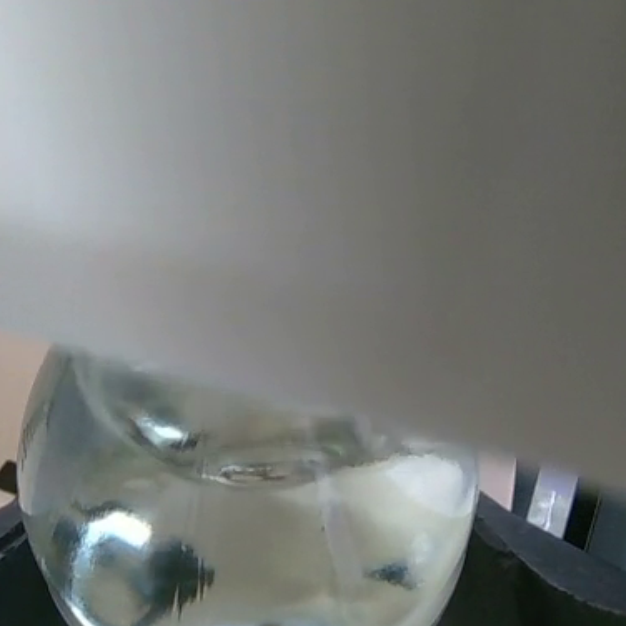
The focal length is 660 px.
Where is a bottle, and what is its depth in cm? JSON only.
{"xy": [250, 556], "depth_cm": 8.0}
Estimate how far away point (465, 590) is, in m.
0.100
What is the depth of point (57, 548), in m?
0.086
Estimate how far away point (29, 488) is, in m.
0.092
